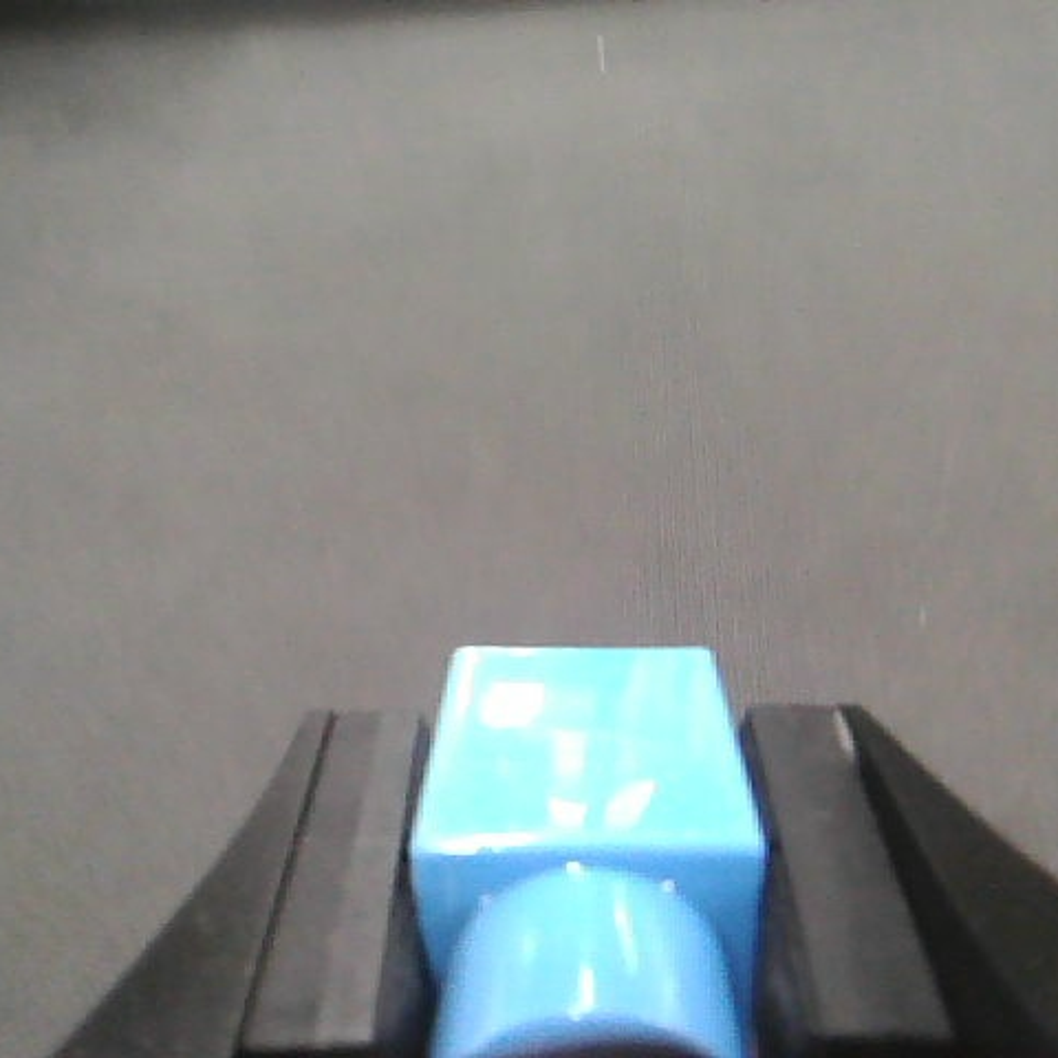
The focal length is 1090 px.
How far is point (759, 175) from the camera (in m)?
0.608
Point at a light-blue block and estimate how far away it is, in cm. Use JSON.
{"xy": [576, 754], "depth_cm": 10.6}
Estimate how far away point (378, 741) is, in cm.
10.9
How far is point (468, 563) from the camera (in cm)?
41.0
